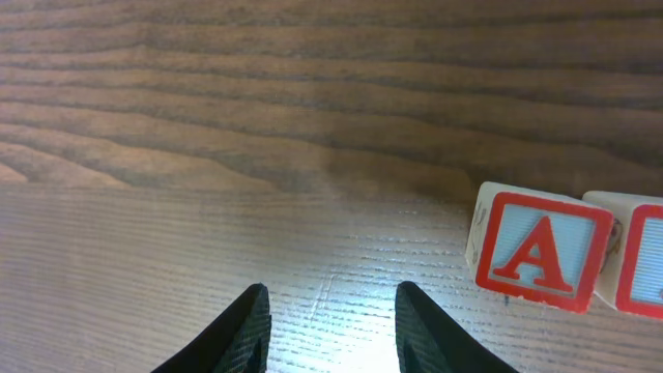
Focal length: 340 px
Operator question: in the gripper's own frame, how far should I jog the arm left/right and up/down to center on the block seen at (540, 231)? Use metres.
right: 0.059 metres, up: 0.021 metres
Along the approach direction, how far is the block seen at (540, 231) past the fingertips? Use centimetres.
0.7 centimetres
